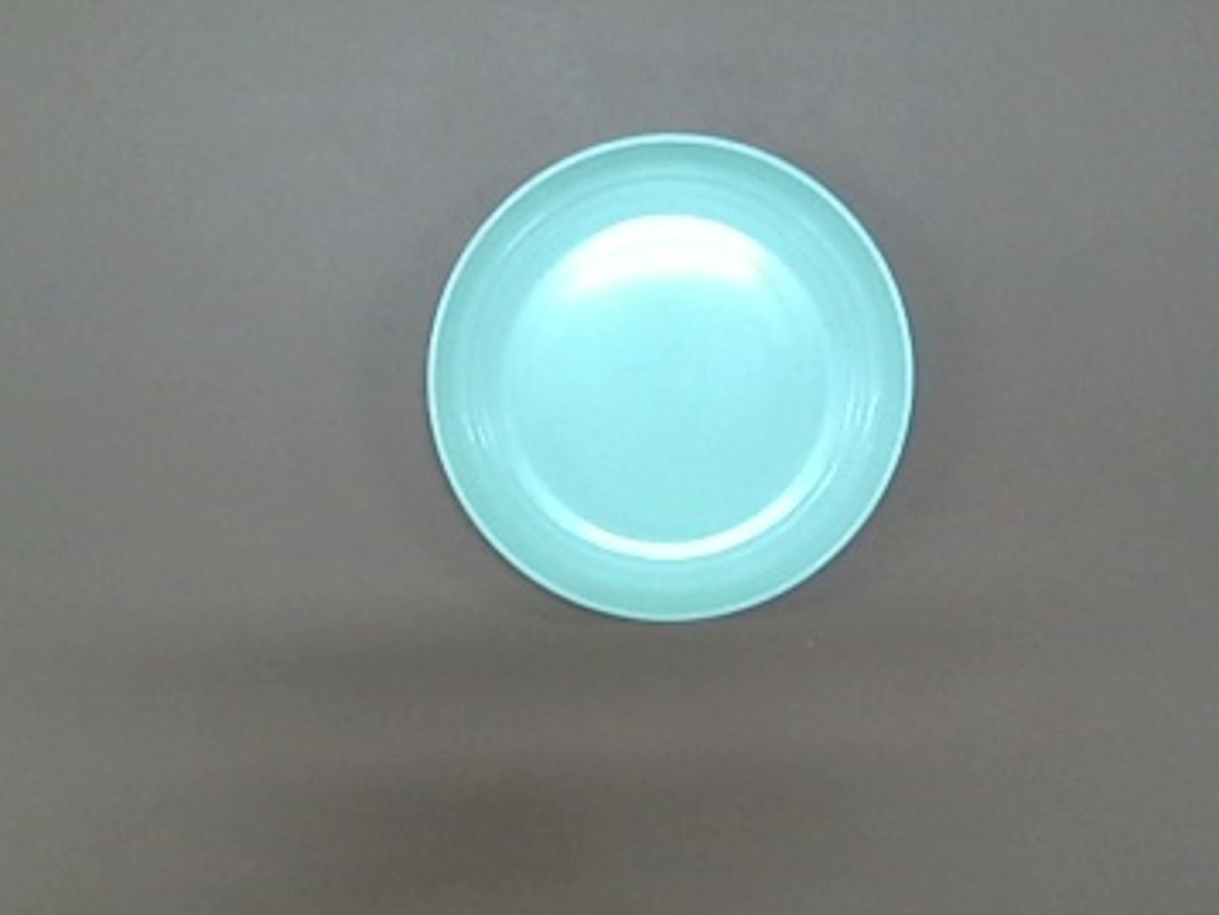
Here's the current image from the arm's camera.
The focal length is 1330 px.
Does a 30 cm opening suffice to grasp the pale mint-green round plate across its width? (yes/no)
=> Yes
